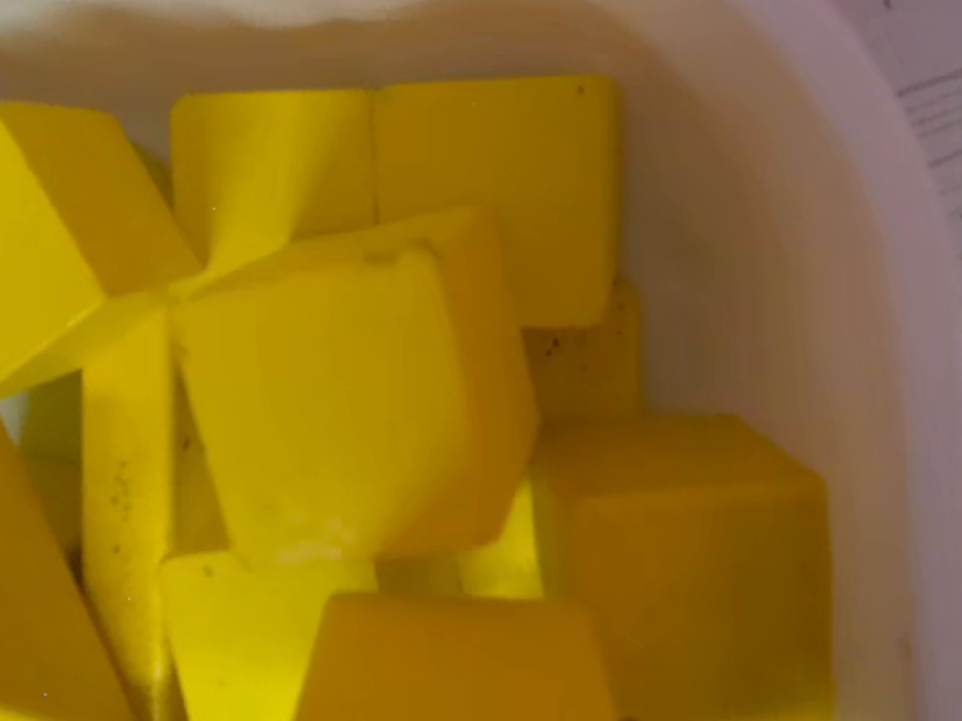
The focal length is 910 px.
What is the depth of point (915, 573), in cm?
7.9
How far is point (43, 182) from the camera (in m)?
0.104
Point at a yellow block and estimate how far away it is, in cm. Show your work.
Position in the image: (512, 149)
Endpoints: (379, 208), (619, 199)
Size in pixels = sqrt((619 - 379)^2 + (208 - 199)^2) = 240 px
Real size: about 3.1 cm
Depth = focal length * real size / size in pixels = 910 * 3.1 / 240 = 11.8 cm
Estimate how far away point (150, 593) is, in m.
0.134
